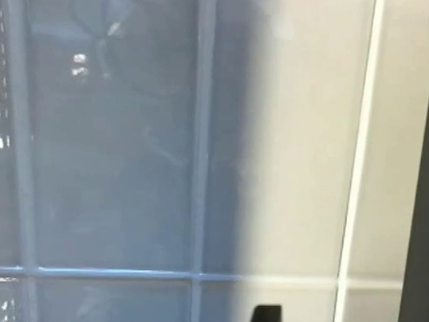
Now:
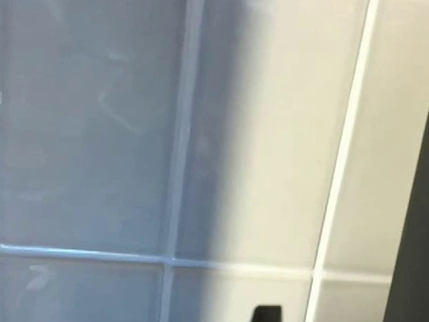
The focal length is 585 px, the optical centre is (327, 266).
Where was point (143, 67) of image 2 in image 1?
[161, 92]
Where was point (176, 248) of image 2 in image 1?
[202, 263]
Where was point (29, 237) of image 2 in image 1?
[64, 260]
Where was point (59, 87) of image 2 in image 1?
[84, 116]
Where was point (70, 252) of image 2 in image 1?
[103, 272]
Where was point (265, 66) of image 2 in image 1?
[278, 82]
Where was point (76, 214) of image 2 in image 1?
[107, 235]
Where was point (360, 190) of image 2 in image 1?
[379, 197]
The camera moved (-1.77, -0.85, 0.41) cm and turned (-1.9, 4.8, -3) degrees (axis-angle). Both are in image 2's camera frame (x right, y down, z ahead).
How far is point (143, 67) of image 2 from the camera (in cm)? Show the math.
Match in image 1: (161, 92)
Lens distortion: small
With the camera's turn undone = (161, 92) rotated by (1.9, -4.8, 3) degrees = (115, 55)
Parallax in x = 115 - 143 = -28 px
Pixels from centre = 115 - 327 = -212 px
Depth = (focal length × move right - pixels from centre × move ahead) / parallax = (585 × (-1.77) - (-212) × 0.41) / (-28) = (-1035.45 - (-86.92)) / (-28) = -948.53 / (-28) = 33.9 cm
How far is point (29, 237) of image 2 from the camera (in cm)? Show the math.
Match in image 1: (64, 260)
Lens distortion: small
With the camera's turn undone = (64, 260) rotated by (1.9, -4.8, 3) degrees = (3, 224)
Parallax in x = 3 - 29 = -26 px
Pixels from centre = 3 - 327 = -324 px
Depth = (focal length × move right - pixels from centre × move ahead) / parallax = (585 × (-1.77) - (-324) × 0.41) / (-26) = (-1035.45 - (-132.84)) / (-26) = -902.61 / (-26) = 34.7 cm
